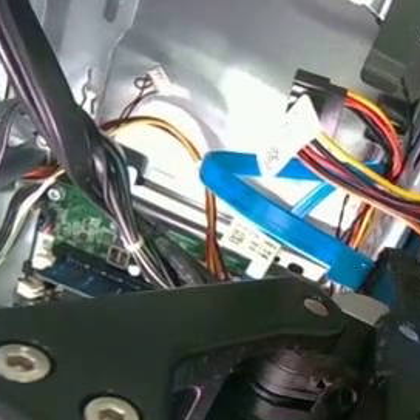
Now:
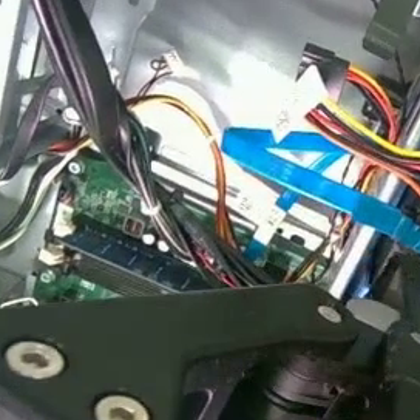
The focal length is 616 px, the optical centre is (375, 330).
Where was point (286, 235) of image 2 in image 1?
[283, 263]
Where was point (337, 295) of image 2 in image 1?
hidden
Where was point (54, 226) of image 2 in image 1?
[34, 257]
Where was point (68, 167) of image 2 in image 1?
[47, 194]
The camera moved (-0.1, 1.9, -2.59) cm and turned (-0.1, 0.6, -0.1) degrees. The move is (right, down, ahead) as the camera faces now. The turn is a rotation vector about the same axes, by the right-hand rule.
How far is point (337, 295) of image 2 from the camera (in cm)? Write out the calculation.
Match in image 1: hidden, so can't triangulate
Estimated depth ~ 21.9 cm
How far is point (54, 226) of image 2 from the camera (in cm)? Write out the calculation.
Match in image 1: (34, 257)
Lens distortion: small
Corrected for the turn = (34, 257) rotated by (0.1, -0.6, 0.1) degrees = (26, 255)
Shift in y = 255 - 226 = 29 px
Pixels from centre = 255 - 330 = -75 px
Depth = (focal length * move down - pixels from centre * move ahead) / shift = (616 * 1.9 - (-75) * (-2.59)) / 29 = (1170.4 - 194.25) / 29 = 976.15 / 29 = 33.7 cm
